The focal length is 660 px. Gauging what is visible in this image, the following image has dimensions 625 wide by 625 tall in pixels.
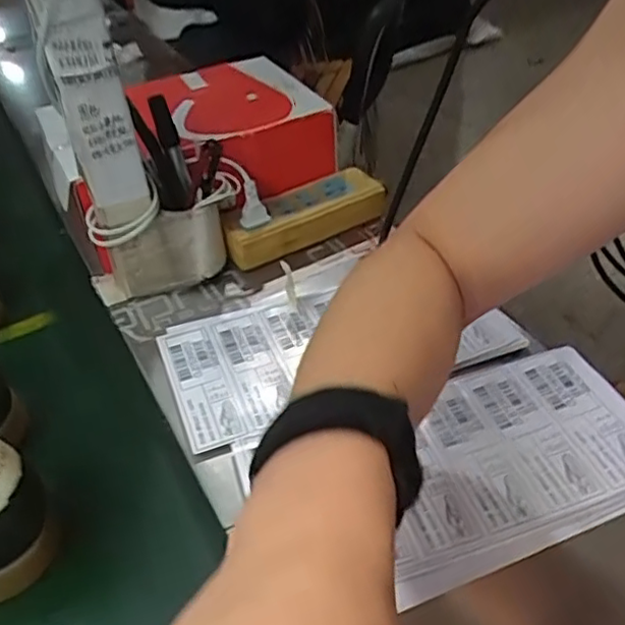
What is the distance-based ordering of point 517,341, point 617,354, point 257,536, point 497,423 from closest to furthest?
point 257,536 → point 497,423 → point 517,341 → point 617,354

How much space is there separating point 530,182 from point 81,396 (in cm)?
41.0

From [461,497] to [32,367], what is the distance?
14.37 inches

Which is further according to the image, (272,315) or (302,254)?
(302,254)

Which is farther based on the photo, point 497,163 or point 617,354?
point 617,354

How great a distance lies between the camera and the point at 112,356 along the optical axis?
23.19 inches

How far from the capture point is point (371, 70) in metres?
0.99

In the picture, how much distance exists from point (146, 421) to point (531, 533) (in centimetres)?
33.3

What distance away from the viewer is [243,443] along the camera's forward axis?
443mm

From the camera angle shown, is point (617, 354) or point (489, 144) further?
point (617, 354)

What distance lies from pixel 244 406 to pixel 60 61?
0.844ft

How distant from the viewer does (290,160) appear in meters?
0.61

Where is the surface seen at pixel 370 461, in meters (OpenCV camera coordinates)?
(0.019, 0.049, 0.217)

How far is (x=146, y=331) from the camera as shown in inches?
21.29

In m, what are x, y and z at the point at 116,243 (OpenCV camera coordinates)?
(-0.156, -0.055, 0.528)

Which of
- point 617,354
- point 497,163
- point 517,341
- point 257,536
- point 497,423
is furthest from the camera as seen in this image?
point 617,354

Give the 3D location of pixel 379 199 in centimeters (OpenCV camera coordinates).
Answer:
(6.3, -10.8, 62.9)

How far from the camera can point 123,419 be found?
56.3cm

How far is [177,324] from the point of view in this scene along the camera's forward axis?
531mm

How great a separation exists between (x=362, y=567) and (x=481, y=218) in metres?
0.19

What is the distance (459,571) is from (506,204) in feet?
0.66

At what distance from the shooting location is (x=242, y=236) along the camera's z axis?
22.51 inches

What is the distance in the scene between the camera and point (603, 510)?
388 mm
